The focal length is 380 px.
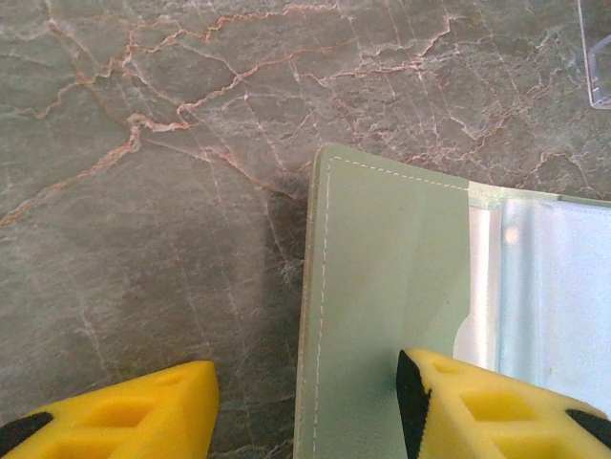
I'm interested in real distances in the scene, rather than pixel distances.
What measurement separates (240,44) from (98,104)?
4.0cm

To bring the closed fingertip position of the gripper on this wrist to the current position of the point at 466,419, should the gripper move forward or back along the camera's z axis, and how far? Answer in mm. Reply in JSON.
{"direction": "back", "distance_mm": 34}

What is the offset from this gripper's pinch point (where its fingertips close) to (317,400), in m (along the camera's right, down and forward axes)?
(0.003, 0.009, 0.003)

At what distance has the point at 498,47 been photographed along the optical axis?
0.132m

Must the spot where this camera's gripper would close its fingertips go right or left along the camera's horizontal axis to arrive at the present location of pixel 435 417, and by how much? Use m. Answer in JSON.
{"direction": "right", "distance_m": 0.023}

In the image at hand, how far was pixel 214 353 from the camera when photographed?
9.7 cm

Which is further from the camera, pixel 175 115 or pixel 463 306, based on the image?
pixel 463 306

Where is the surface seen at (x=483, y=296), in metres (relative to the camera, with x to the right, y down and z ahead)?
(0.059, 0.021, 0.121)

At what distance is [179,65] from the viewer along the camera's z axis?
9.8 centimetres

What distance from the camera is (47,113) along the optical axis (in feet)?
0.288

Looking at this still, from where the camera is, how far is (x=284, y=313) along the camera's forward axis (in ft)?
0.338

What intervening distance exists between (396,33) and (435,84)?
0.021m

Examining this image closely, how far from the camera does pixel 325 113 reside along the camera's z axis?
0.361 ft

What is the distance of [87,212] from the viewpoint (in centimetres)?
8.9

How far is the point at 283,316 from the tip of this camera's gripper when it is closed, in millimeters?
16

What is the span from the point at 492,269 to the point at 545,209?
0.031 m

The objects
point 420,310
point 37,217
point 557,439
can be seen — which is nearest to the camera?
point 557,439

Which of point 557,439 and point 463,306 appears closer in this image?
point 557,439

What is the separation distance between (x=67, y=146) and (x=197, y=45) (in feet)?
0.138

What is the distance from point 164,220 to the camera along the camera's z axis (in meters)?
0.095

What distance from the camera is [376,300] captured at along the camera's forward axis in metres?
0.105

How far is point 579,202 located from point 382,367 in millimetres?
101

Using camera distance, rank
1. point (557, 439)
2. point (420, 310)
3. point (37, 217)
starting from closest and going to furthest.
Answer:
point (557, 439) < point (37, 217) < point (420, 310)

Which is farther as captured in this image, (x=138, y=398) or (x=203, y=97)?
(x=203, y=97)

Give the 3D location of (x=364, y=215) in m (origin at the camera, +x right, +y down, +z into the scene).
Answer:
(0.018, -0.004, 0.105)

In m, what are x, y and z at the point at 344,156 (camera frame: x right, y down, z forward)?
(0.012, -0.020, 0.104)

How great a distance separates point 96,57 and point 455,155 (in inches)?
4.25
